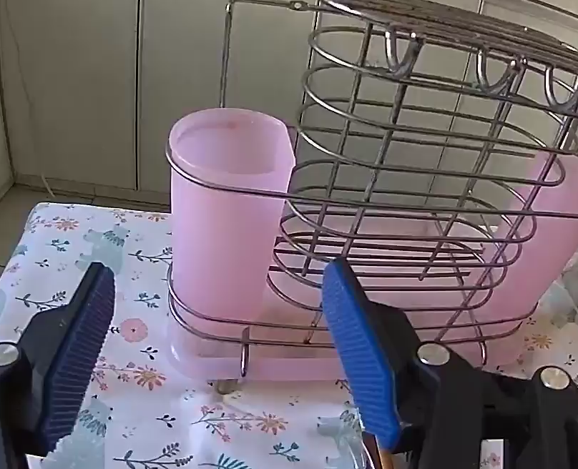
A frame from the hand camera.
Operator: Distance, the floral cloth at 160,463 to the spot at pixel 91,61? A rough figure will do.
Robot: roughly 93 cm
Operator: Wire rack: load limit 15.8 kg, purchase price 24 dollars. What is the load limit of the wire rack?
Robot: 15.8 kg
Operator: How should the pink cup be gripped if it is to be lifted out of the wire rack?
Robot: Grip the rim gently and lift straight up.
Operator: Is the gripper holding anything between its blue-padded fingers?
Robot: No, the fingers are open with nothing gripped between them.
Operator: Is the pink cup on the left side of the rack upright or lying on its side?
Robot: It is standing upright with its open end facing up.
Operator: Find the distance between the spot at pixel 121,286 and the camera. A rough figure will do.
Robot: roughly 32 cm
